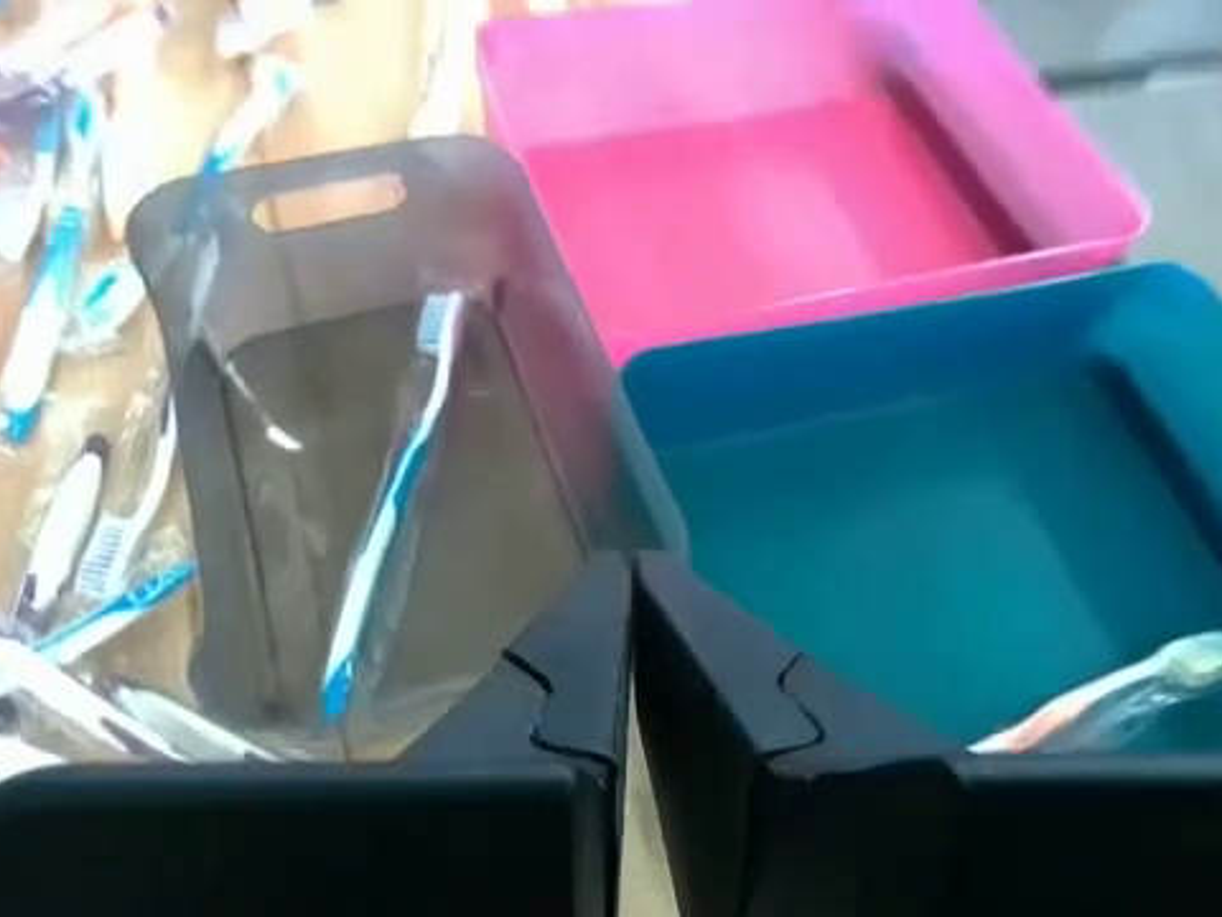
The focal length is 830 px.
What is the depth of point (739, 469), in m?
0.341
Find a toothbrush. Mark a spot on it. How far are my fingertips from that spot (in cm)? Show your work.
Where the fingertips would meet: at (647, 593), depth ~ 10.9 cm
Toothbrush: at (449, 304), depth ~ 34.9 cm
Forward = object depth - fingertip depth = 34.9 - 10.9 = 24.0 cm
Right of the fingertips ~ -6.0 cm
Down from the fingertips ~ -8.0 cm
Total distance = sqrt(forward**2 + right**2 + down**2) = sqrt(24.0**2 + (-6.0)**2 + (-8.0)**2) = 26.0 cm
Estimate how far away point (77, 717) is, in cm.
24.9
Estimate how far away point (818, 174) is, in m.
0.435
